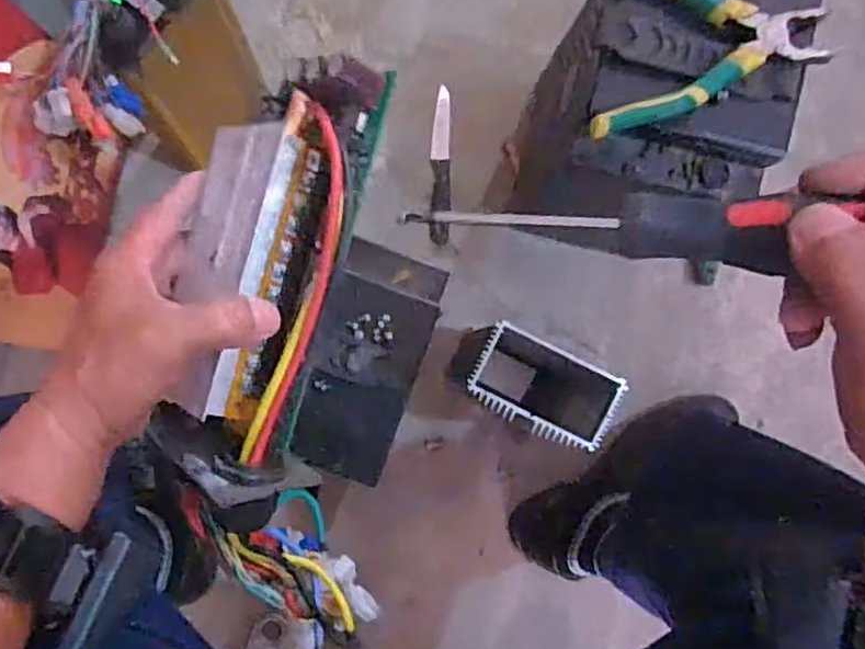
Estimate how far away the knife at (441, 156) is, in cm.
80.2
